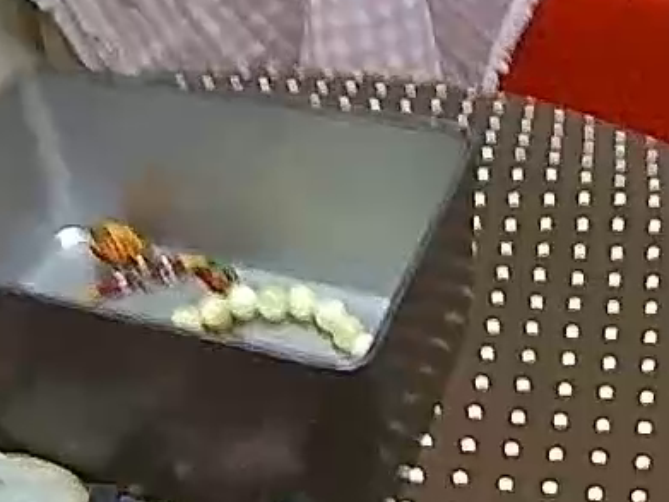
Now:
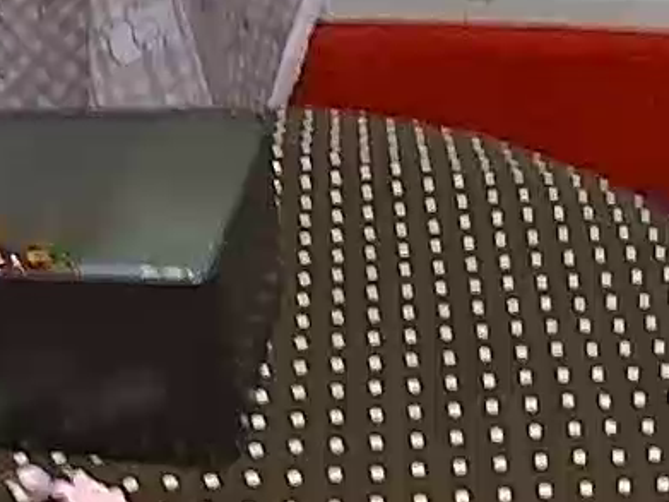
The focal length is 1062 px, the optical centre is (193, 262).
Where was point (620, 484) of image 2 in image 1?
out of view
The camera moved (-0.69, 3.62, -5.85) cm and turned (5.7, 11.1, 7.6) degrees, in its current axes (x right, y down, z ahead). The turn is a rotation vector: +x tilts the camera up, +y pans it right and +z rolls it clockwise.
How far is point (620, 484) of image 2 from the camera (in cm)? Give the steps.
Match in image 1: out of view, so can't triangulate
Estimated depth ≈ 28.4 cm
